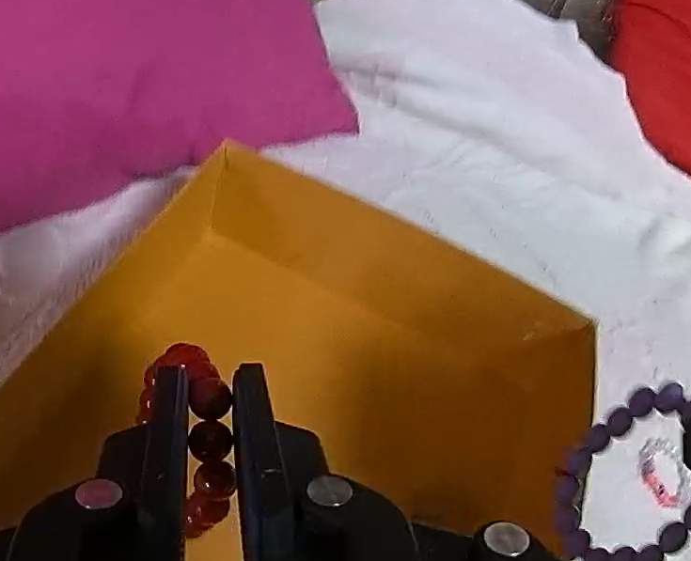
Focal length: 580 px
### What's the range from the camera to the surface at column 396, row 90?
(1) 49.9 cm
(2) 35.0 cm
1

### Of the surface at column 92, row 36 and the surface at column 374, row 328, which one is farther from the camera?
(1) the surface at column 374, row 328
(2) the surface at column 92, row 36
1

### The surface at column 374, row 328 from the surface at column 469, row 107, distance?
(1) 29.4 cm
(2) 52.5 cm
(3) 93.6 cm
1

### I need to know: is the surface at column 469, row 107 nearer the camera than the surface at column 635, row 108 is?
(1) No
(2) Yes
2

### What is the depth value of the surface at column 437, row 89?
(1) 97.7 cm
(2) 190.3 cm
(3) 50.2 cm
3

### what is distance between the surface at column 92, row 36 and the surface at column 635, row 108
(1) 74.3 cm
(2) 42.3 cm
1

